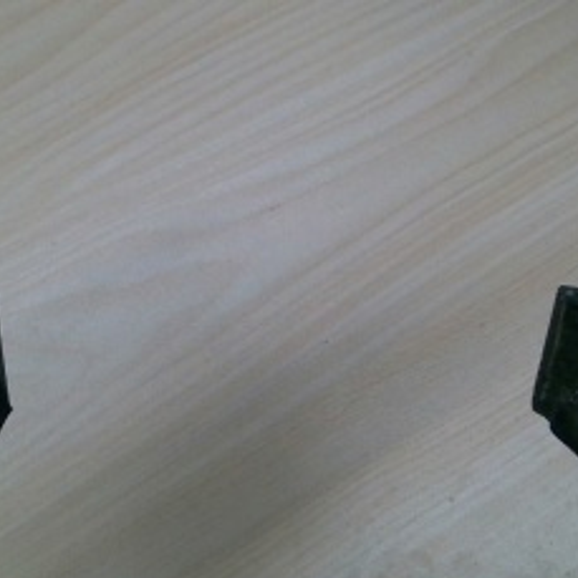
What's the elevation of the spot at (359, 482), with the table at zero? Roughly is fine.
approx. 0cm

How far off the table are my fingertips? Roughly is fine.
approx. 7cm

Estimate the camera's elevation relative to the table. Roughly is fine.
approx. 18cm

